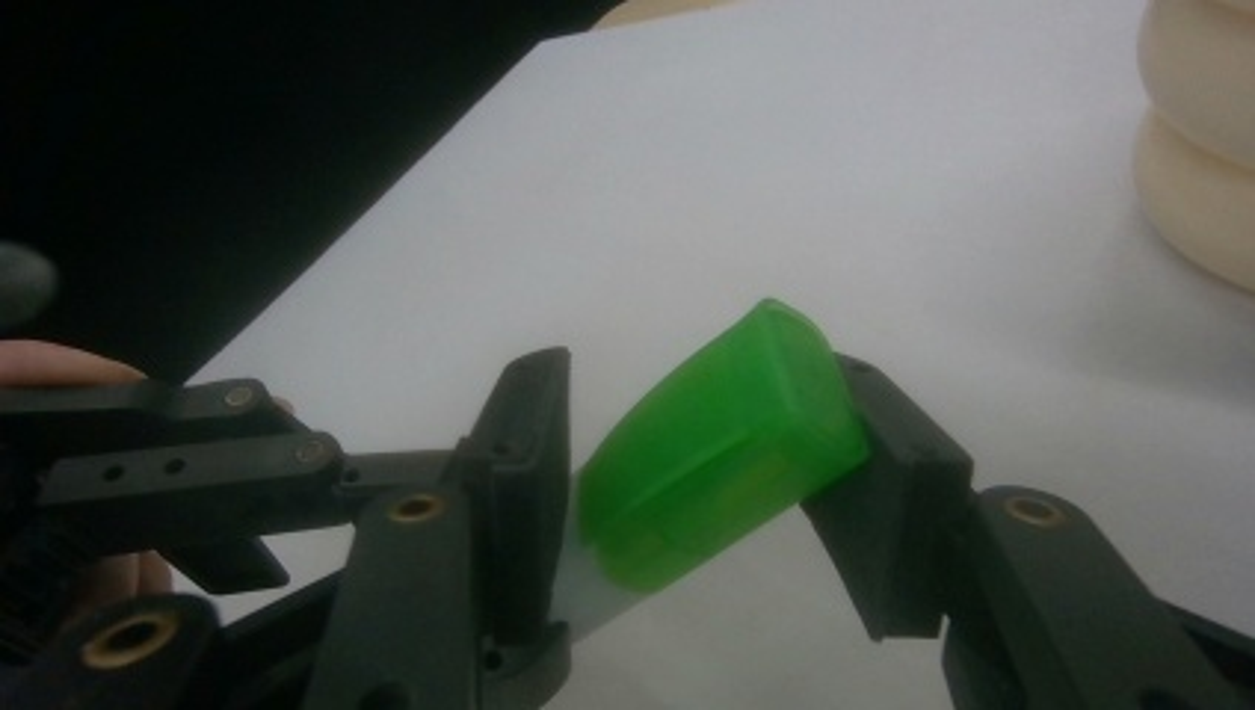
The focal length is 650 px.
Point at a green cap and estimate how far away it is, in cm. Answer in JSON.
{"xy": [720, 445], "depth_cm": 7.7}
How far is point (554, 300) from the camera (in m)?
0.293
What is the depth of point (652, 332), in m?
0.247
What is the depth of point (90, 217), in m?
0.509
